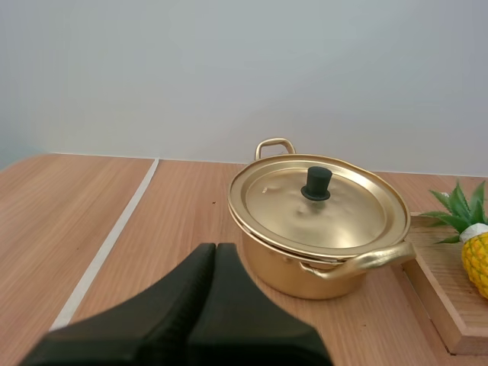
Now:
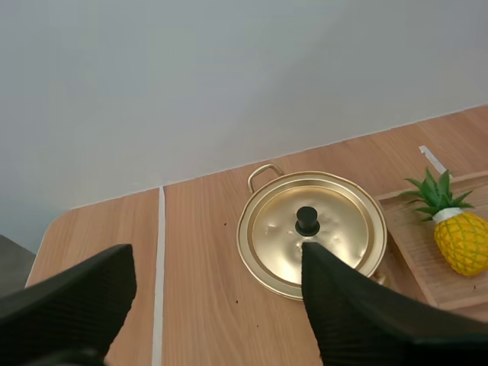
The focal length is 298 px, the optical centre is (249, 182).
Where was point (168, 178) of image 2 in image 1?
[166, 154]
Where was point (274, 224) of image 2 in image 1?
[276, 186]
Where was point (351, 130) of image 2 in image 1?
[370, 161]
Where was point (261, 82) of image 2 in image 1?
[296, 71]
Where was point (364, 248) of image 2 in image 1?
[379, 231]
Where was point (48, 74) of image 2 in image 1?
out of view
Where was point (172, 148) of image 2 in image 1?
[185, 116]
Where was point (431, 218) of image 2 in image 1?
[459, 237]
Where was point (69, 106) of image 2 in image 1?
[104, 29]
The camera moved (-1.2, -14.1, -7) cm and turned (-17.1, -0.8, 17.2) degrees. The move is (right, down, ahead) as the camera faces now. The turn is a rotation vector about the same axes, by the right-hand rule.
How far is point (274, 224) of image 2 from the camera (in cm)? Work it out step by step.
Same point in image 1: (276, 186)
Lens distortion: small
With the camera's turn undone = (276, 186) rotated by (17.1, 0.8, -17.2) degrees = (268, 87)
Shift in y = 87 - 224 = -137 px
Pixels from centre = 87 - 182 = -95 px
Depth = (focal length · move down - pixels from centre · move ahead) / shift = (298 · (-14.1) - (-95) · (-7)) / (-137) = (-4201.8 - 665) / (-137) = -4866.8 / (-137) = 35.5 cm
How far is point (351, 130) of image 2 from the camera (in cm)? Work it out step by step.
Same point in image 1: (370, 161)
Lens distortion: small
With the camera's turn undone = (370, 161) rotated by (17.1, 0.8, -17.2) degrees = (359, 27)
Shift in y = 27 - 130 = -103 px
Pixels from centre = 27 - 182 = -155 px
Depth = (focal length · move down - pixels from centre · move ahead) / shift = (298 · (-14.1) - (-155) · (-7)) / (-103) = (-4201.8 - 1085) / (-103) = -5286.8 / (-103) = 51.3 cm
